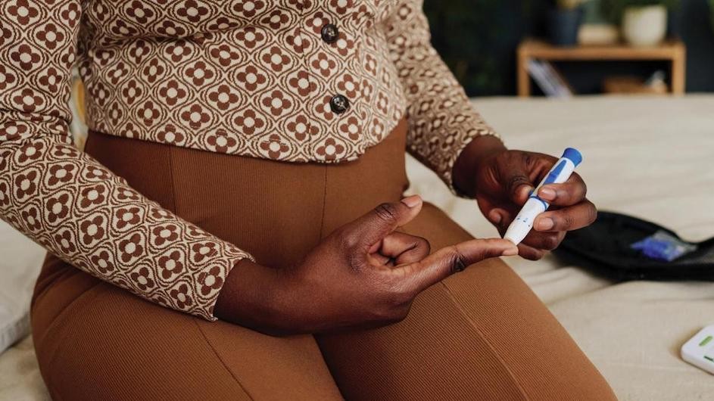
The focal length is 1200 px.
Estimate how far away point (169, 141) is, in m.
1.011
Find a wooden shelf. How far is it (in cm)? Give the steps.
Location: (601, 54)
Opposite edges: (518, 59), (684, 57)
Span in the image = sqrt((684 - 518)^2 + (59 - 57)^2) = 166 px
Real span ≈ 38.5 cm
Distance from the camera = focal length * real span / span in the image = 1200 * 38.5 / 166 = 278.3 cm
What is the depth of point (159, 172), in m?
1.015
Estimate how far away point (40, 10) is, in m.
0.954
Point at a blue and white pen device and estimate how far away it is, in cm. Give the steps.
Location: (537, 201)
Opposite edges: (509, 240), (576, 149)
Span in the image = sqrt((576 - 509)^2 + (240 - 149)^2) = 113 px
Real span ≈ 9.5 cm
Distance from the camera = focal length * real span / span in the image = 1200 * 9.5 / 113 = 100.9 cm
